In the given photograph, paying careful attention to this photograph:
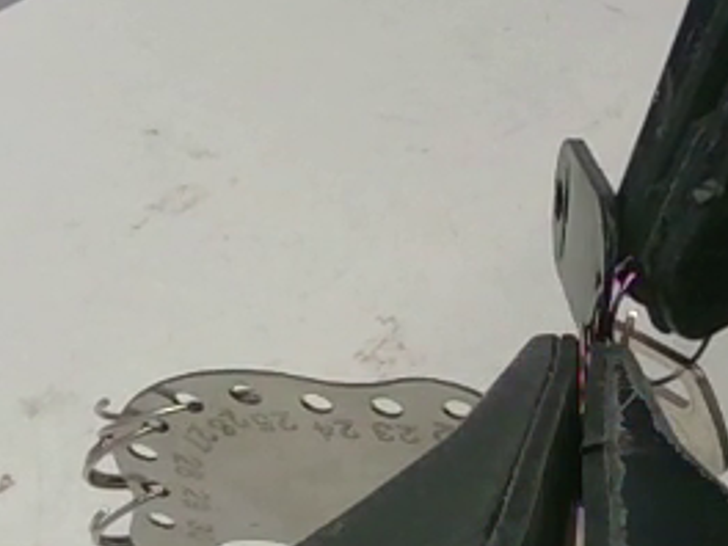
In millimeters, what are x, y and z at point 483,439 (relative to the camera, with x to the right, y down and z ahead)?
(11, 15, 108)

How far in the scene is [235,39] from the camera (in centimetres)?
68.5

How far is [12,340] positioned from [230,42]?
21.7cm

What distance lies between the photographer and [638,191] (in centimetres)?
15.0

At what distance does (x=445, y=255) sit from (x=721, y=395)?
14.4 centimetres

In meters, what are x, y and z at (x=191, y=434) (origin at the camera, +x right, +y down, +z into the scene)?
(-0.064, 0.063, 0.501)

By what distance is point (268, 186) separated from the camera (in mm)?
595

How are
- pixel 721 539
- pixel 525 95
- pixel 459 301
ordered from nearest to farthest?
pixel 721 539 < pixel 459 301 < pixel 525 95

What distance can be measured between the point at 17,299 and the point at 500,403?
0.476 metres

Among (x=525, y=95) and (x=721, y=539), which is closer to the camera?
(x=721, y=539)

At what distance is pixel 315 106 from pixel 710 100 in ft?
1.631

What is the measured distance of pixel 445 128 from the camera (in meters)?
0.608

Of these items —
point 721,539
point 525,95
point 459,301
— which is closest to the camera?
point 721,539

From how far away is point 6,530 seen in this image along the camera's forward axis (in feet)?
1.585

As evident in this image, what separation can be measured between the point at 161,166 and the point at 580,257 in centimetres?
47.1

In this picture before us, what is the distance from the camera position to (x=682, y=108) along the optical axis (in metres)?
0.147

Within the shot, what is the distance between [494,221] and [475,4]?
18.0cm

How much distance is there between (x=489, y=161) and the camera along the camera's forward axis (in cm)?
58.6

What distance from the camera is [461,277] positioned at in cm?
53.5

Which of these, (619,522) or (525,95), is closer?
(619,522)

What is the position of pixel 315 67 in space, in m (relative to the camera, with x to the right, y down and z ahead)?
(-0.022, -0.110, 0.657)

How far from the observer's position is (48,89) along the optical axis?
67.4 cm
